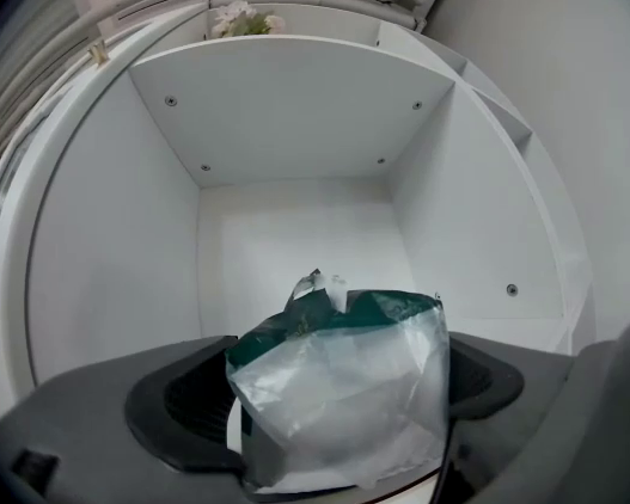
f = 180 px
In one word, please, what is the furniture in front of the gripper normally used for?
Storage

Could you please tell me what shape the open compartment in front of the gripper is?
The open compartment is box-shaped.

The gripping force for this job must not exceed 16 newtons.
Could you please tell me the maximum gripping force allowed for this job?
16 newtons

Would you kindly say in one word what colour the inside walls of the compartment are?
White

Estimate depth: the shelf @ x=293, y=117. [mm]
210 millimeters

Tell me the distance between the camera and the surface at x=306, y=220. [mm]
329 millimeters

